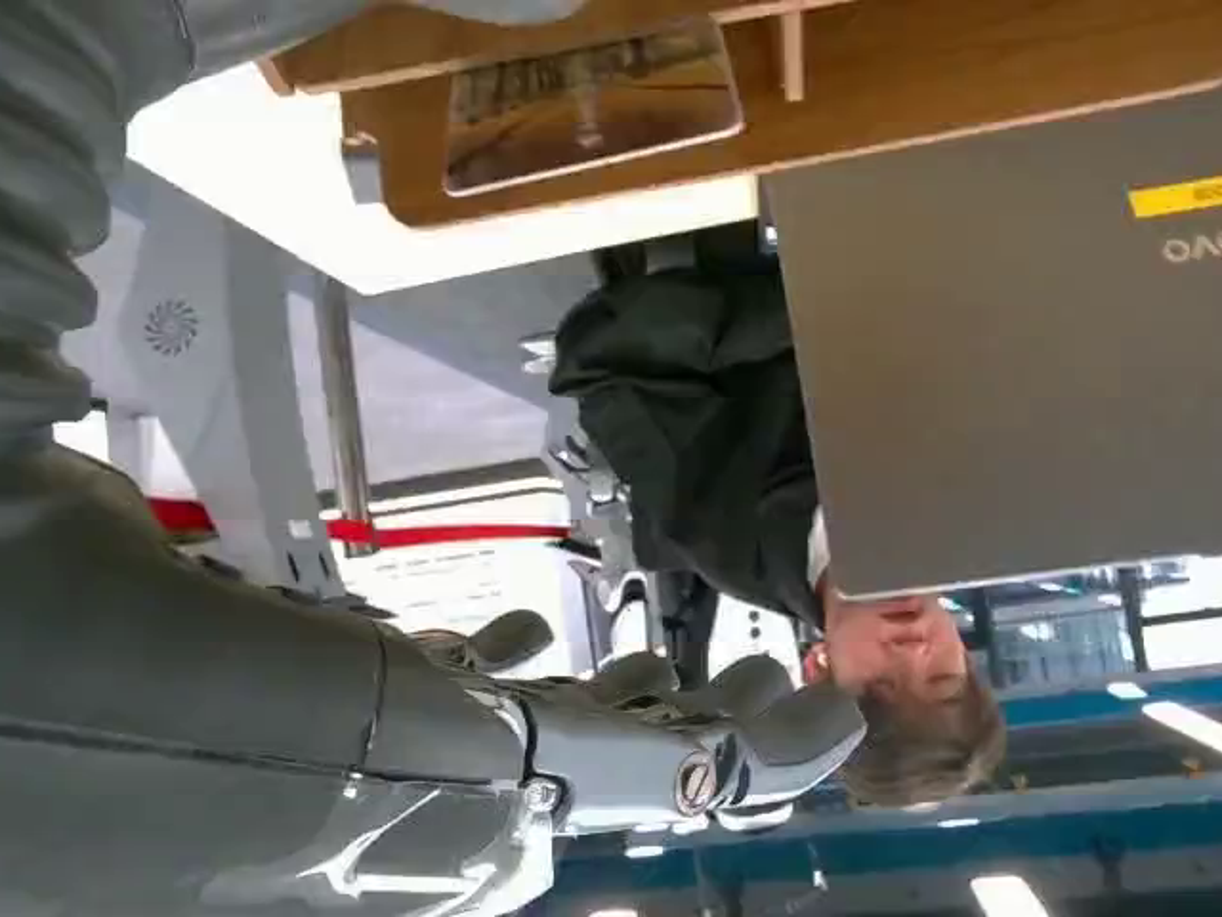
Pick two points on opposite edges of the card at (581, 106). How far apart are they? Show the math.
True size ≈ 5.5 cm
Edges: (445, 138), (732, 72)
Size in pixels = √((732 − 445)² + (138 − 72)²) = 294 px
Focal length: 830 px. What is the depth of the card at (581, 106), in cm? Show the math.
Depth = focal length × true size / size in pixels = 830 × 5.5 / 294 = 15.5 cm
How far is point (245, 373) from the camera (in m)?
1.364
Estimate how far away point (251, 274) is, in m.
1.447
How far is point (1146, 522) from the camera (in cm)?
30.3
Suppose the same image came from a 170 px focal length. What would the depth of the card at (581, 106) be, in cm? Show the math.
Depth = focal length × true size / size in pixels = 170 × 5.5 / 294 = 3.2 cm
